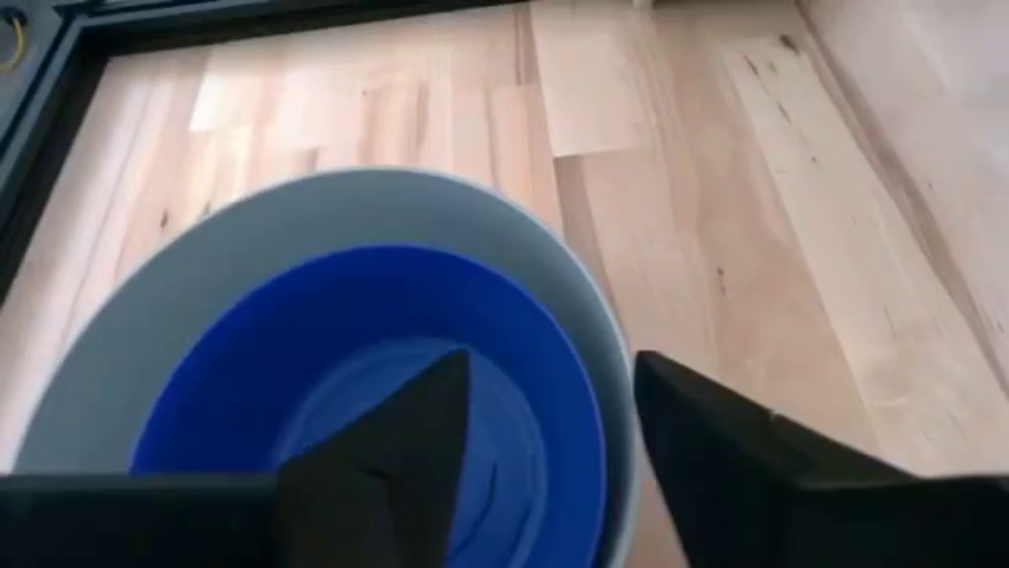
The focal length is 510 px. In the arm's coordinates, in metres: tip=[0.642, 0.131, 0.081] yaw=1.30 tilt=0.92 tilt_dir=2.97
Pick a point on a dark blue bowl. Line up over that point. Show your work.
Dark blue bowl: pixel (317, 363)
Where the gripper would land: (561, 419)
Error right in the image ≈ -0.079 m
Error up in the image ≈ 0.026 m
Image right, in the arm's axes = (cos(yaw), sin(yaw)) = (cos(1.30), sin(1.30)) = (0.267, 0.964)
Image up, in the arm's axes = (-sin(yaw), cos(yaw)) = (-0.964, 0.267)
Move = error right × image right + error up × image up = -0.079 × (0.267, 0.964) + 0.026 × (-0.964, 0.267) = (-0.046, -0.069) m
Goal = tip + move = (0.642, 0.131) + (-0.046, -0.069) = (0.596, 0.062) m
Distance to move = √((-0.046)² + (-0.069)²) = 0.083 m
Lined up already (within 0.02 m)? 0.083 ≥ 0.02, so no
